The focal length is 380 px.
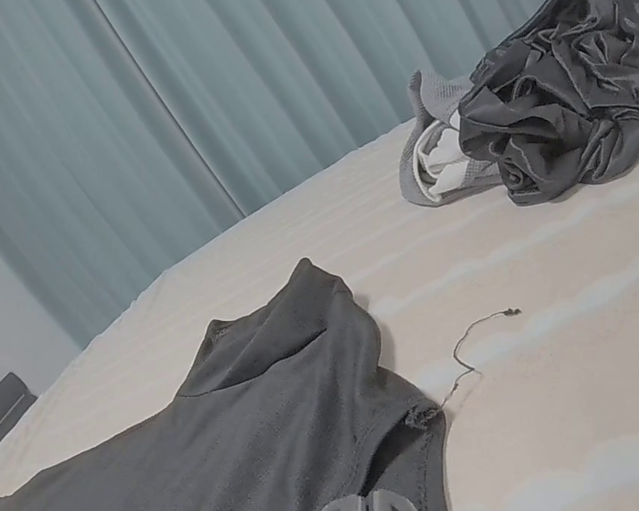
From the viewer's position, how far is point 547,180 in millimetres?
227

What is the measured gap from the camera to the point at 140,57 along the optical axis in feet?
4.978

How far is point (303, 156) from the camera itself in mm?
1575

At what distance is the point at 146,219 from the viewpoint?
183.0 centimetres

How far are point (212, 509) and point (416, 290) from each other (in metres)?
0.176

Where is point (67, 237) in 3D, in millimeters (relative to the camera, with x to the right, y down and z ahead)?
(-1399, -127, 1962)

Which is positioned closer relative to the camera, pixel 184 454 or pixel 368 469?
pixel 368 469

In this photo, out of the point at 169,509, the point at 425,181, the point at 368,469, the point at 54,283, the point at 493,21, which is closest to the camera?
the point at 368,469

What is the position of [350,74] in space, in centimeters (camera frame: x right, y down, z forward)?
(10.9, -69.5, 142.1)

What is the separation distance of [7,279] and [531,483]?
9.260 ft

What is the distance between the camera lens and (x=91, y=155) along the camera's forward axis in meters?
1.737

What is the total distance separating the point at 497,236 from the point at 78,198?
6.994ft

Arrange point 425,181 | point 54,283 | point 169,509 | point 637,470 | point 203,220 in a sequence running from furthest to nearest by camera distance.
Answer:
point 54,283
point 203,220
point 425,181
point 169,509
point 637,470

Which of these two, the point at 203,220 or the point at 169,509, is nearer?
the point at 169,509

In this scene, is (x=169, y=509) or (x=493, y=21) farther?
(x=493, y=21)

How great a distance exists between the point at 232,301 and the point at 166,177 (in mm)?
1416

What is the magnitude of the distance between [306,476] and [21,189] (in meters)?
2.416

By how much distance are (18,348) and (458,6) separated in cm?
284.9

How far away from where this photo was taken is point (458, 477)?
0.383 feet

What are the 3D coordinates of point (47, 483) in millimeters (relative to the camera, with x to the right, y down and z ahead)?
(-312, 242, 338)

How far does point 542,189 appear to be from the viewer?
23.2cm

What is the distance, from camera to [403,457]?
13.5cm

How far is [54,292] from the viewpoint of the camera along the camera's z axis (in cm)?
216.4
